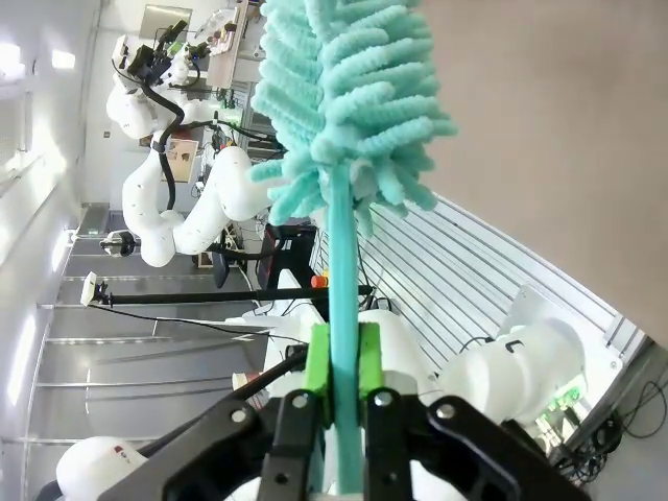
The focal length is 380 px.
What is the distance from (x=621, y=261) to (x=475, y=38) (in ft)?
1.355

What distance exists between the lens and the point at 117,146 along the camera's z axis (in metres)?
5.401

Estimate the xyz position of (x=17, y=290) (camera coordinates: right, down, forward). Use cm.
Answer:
(-294.6, 30.6, 260.7)

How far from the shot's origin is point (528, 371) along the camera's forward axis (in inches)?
16.90

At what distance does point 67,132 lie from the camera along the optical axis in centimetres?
395.4

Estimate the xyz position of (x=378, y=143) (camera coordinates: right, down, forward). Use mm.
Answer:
(15, -39, 124)

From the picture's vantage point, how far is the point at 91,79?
4564 mm

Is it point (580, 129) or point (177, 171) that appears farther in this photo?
point (177, 171)

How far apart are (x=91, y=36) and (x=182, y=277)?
155.93 inches

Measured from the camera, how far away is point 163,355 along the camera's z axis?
11.500 ft

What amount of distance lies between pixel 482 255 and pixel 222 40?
7.709 ft

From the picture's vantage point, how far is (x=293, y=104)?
0.128 metres

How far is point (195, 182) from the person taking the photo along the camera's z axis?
129.54 inches

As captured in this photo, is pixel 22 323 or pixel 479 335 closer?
pixel 479 335

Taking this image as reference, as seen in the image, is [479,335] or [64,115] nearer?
[479,335]

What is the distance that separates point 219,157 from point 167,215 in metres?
0.272

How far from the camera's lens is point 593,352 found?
0.472 meters

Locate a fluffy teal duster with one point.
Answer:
(344, 94)
